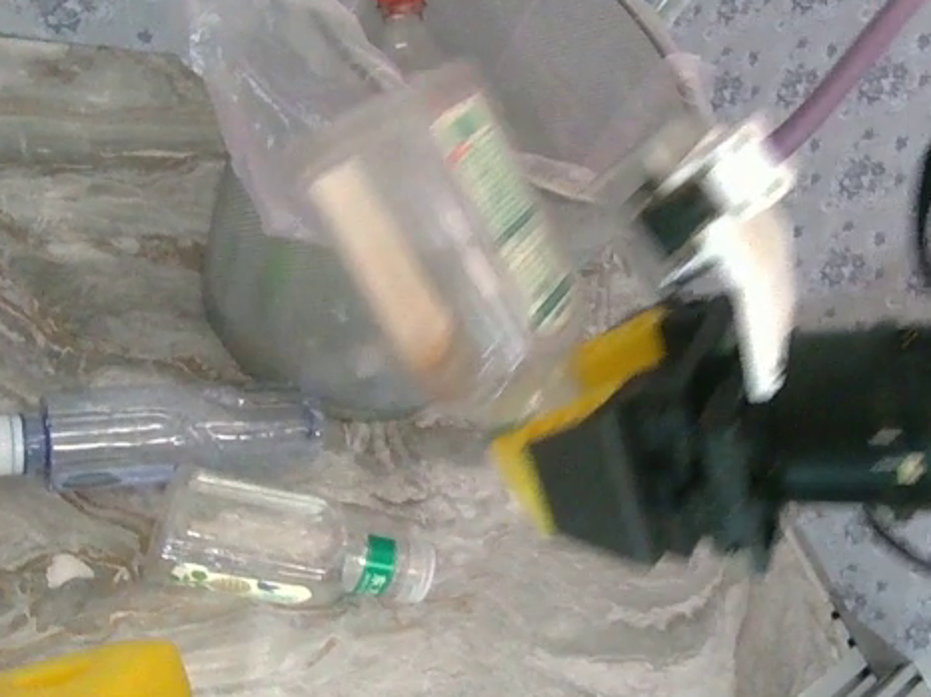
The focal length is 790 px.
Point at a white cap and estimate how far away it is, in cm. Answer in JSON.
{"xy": [0, 430], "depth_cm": 40.2}
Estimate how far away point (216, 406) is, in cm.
47.2
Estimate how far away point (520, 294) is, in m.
0.25
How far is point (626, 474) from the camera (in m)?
0.23
